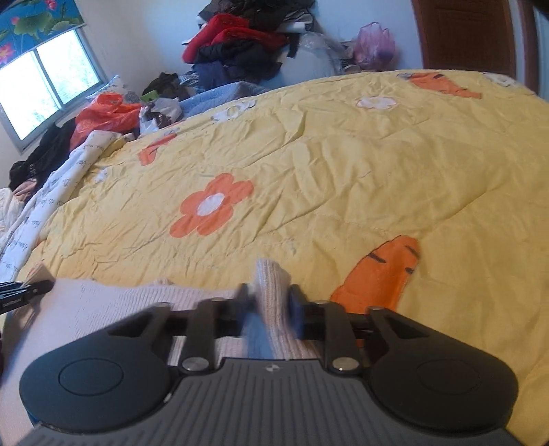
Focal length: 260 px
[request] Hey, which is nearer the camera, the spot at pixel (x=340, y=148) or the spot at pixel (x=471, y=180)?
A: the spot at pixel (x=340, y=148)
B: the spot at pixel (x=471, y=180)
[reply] B
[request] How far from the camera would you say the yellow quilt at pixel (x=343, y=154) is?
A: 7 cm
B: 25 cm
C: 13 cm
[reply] B
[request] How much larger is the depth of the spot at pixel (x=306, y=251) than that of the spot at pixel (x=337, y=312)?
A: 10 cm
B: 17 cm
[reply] A
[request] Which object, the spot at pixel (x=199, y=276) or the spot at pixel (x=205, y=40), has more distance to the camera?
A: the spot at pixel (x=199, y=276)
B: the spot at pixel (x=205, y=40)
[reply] B
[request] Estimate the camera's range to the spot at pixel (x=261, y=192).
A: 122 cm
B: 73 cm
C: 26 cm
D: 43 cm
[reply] C
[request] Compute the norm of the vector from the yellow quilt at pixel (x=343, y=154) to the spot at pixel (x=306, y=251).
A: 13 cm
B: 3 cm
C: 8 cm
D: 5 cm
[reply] A
